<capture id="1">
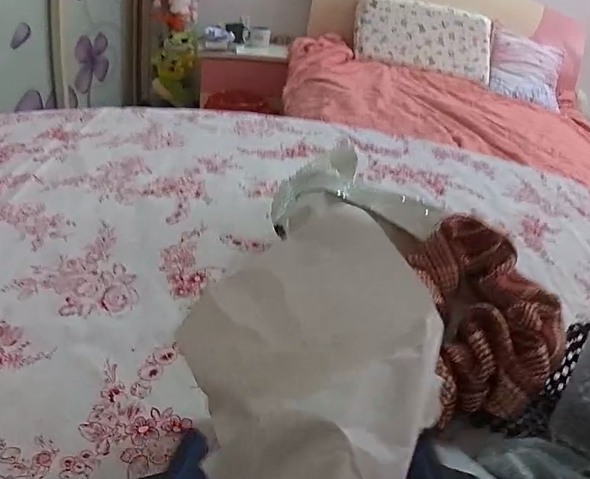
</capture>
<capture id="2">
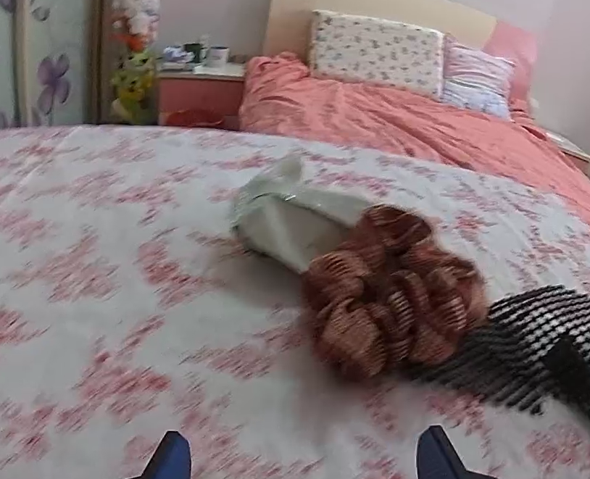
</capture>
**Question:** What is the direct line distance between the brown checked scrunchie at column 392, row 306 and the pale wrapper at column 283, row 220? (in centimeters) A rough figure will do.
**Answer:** ~9 cm

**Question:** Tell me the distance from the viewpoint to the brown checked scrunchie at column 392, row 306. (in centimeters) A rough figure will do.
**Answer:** ~19 cm

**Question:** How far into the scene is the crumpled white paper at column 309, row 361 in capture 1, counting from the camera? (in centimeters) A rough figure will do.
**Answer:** ~10 cm

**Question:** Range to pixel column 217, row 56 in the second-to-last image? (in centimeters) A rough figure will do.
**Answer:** ~190 cm

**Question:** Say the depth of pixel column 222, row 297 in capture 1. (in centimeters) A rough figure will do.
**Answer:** ~12 cm

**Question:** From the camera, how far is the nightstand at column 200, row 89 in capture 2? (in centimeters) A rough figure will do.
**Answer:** ~197 cm

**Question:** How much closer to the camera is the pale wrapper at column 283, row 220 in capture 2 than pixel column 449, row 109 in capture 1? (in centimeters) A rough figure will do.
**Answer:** 126 cm

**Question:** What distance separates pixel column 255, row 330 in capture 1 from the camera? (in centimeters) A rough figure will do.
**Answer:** ~11 cm

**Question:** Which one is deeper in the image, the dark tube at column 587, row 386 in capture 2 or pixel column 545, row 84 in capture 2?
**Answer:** pixel column 545, row 84 in capture 2

